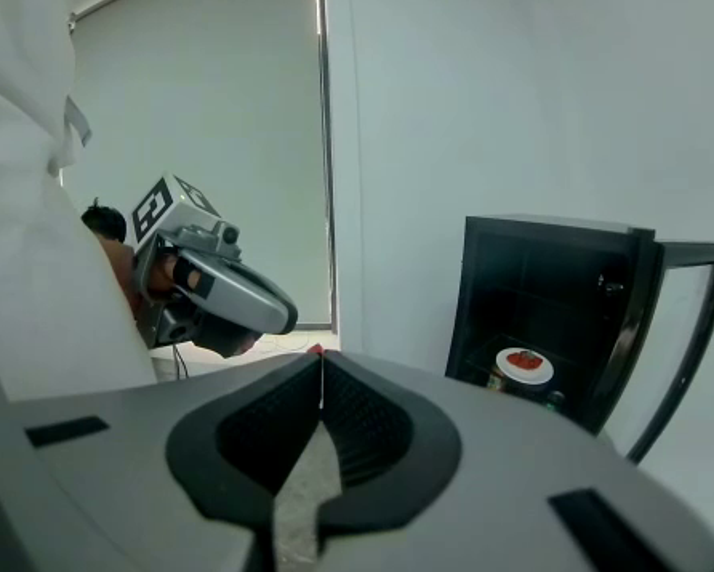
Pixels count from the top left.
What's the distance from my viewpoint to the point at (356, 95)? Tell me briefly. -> Close to 719 millimetres.
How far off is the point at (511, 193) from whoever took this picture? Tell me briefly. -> Maybe 901 millimetres.
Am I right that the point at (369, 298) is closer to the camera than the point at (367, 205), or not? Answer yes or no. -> No.
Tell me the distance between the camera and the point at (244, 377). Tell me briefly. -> Roughly 86 millimetres from the viewpoint.
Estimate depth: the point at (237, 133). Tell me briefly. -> 851 millimetres, roughly.
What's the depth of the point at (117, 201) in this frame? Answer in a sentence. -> The camera is 872 millimetres from the point at (117, 201).
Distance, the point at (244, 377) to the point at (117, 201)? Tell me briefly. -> Around 1518 millimetres.
